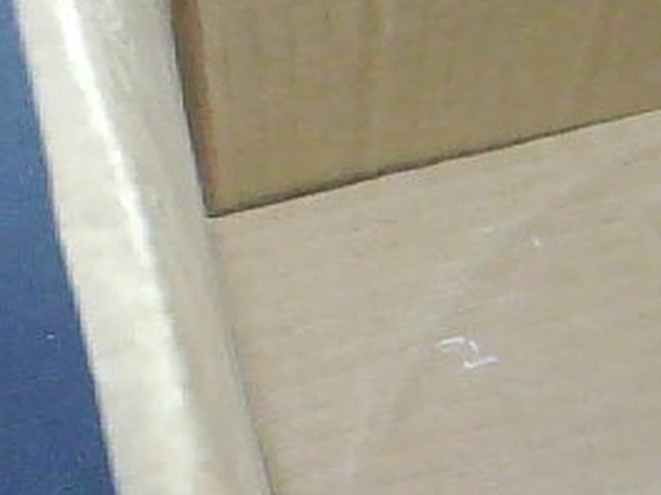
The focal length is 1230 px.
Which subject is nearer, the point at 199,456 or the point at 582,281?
the point at 199,456

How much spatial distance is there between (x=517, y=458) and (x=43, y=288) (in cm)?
24.3

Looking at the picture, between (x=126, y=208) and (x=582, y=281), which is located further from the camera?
(x=582, y=281)

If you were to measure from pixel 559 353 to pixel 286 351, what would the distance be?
0.220 feet

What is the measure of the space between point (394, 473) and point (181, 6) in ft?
0.387

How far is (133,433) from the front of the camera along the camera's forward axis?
0.099 m

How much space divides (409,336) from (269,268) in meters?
0.040

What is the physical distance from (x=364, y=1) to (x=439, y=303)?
8.2cm

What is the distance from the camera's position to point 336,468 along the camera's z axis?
0.292m

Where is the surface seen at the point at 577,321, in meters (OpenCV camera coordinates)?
(0.061, 0.019, 0.316)

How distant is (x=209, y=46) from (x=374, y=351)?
0.087 m

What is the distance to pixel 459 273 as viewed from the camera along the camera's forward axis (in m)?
0.322

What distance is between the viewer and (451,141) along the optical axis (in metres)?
0.332

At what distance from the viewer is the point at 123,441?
0.099 m

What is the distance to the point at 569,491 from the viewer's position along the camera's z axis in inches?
11.52

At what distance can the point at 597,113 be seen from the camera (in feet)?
1.110

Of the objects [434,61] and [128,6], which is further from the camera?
[434,61]

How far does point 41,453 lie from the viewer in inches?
17.03

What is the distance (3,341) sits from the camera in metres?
0.464

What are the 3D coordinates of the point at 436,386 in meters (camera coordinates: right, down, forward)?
(0.026, 0.034, 0.305)

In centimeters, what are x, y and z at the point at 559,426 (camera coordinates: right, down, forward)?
(5.5, 4.3, 30.1)
